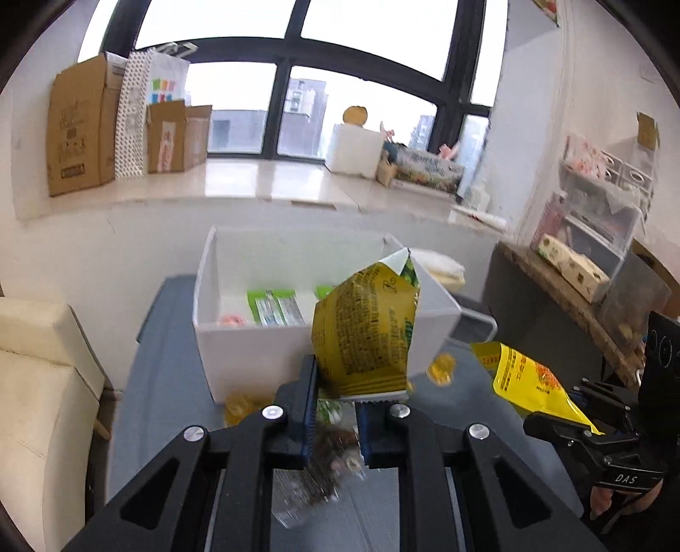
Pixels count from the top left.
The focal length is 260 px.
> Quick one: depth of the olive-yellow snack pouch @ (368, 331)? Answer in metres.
The camera sees the olive-yellow snack pouch @ (368, 331) at a depth of 0.086m.
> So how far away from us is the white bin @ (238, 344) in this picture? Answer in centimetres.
Looking through the camera, the white bin @ (238, 344) is about 20.8cm away.
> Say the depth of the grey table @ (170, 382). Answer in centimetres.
The estimated depth of the grey table @ (170, 382) from the camera is 25.5cm.
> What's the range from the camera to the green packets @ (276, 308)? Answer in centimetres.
The estimated depth of the green packets @ (276, 308) from the camera is 38.6cm.
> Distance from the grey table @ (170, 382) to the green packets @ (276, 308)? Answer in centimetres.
Going straight from the green packets @ (276, 308) to the grey table @ (170, 382) covers 19.0cm.
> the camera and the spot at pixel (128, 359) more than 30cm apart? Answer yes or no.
Yes.
